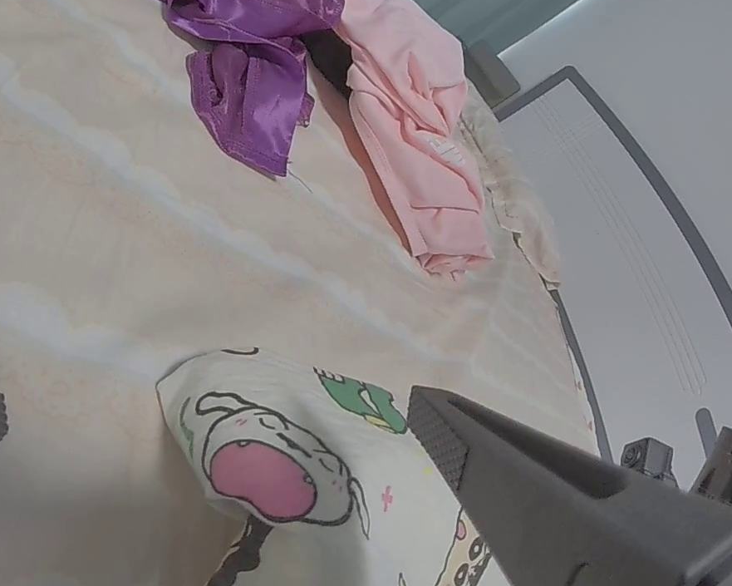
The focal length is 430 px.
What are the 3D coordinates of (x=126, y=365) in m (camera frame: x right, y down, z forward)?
(-0.071, 0.026, 0.122)

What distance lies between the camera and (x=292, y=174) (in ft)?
0.86

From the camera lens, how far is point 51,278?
0.350 feet

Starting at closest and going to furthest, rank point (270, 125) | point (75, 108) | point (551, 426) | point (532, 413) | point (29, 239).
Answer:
1. point (29, 239)
2. point (75, 108)
3. point (270, 125)
4. point (532, 413)
5. point (551, 426)

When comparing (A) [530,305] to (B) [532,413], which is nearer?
(B) [532,413]

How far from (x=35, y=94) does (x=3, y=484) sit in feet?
0.44

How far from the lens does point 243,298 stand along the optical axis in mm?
181

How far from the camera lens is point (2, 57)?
10.3 cm

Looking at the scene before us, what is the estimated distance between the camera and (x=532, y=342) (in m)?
0.72

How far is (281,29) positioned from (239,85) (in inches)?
3.88

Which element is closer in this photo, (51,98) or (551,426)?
(51,98)

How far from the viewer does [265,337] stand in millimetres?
184

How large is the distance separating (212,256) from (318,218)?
0.349 feet

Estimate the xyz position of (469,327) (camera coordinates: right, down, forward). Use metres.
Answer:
(0.098, 0.034, 0.433)

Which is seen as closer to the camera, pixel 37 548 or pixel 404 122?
pixel 37 548

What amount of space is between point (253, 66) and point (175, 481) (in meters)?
0.23

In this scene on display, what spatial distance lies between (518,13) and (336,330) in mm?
1877

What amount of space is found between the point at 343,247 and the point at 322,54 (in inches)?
9.31

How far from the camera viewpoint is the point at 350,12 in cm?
34.8

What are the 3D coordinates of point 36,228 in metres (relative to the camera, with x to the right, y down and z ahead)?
(-0.100, -0.016, 0.106)

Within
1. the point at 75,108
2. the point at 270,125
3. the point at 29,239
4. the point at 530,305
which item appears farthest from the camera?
the point at 530,305

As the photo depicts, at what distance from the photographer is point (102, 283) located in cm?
12.3

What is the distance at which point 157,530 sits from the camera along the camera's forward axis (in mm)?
113
